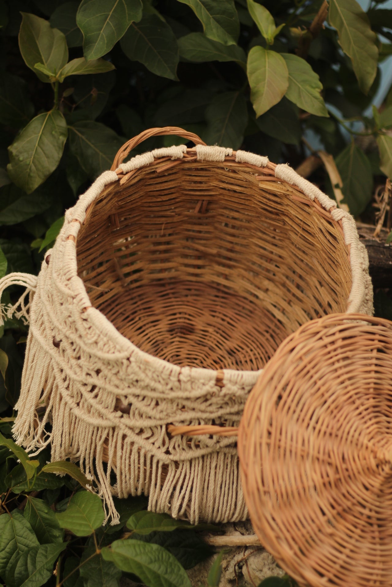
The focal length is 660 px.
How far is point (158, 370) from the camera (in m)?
0.534
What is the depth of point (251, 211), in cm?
79.8
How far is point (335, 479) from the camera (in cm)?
53.3
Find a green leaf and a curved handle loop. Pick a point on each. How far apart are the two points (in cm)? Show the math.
Green leaf: pixel (37, 150), depth ~ 74.3 cm
Curved handle loop: pixel (152, 133), depth ~ 68.4 cm
Gap across the image ~ 13.4 cm
Depth gap = 74.3 - 68.4 = 5.9 cm
Distance = sqrt(gap across the image**2 + depth gap**2) = sqrt(13.4**2 + 5.9**2) = 14.6 cm
